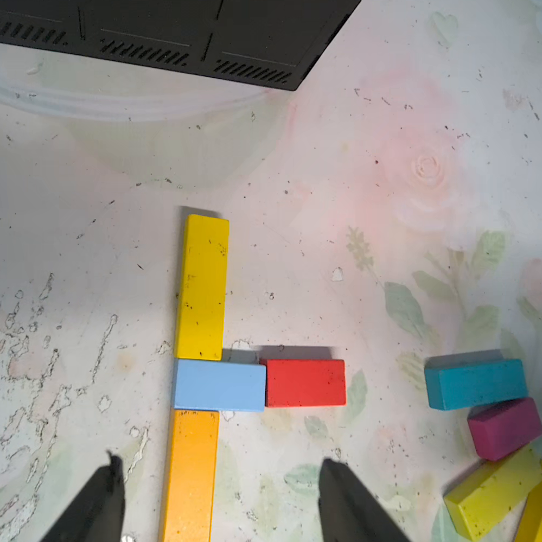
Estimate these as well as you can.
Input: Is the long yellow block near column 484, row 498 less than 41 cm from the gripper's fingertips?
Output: Yep
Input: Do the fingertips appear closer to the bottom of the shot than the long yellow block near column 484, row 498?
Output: Nope
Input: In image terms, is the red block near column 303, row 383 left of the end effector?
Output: Nope
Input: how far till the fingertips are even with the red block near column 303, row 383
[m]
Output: 0.12
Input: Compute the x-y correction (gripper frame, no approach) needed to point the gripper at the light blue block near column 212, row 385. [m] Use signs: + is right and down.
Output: [-0.01, 0.09]
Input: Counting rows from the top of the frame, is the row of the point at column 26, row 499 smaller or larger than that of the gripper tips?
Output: Larger
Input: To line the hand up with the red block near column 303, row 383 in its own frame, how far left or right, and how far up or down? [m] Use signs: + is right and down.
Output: [0.05, 0.10]
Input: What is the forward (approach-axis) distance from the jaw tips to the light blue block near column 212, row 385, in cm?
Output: 11
